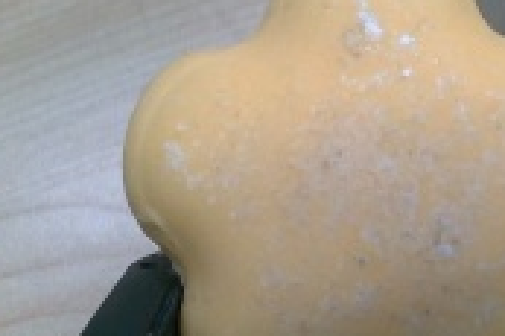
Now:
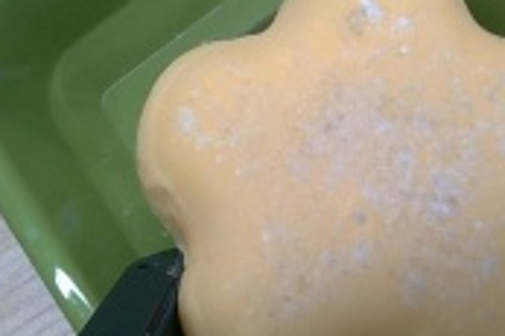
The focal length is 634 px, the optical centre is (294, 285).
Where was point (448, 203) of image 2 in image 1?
moved
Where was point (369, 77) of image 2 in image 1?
moved
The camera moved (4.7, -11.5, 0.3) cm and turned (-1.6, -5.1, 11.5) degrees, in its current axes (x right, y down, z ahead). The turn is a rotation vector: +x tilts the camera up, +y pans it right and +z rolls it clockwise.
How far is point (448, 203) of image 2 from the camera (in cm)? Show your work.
Match in image 1: it moved, so can't triangulate
Estimated depth: about 7.5 cm
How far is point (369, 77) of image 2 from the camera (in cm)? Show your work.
Match in image 1: it moved, so can't triangulate
Estimated depth: about 7.6 cm
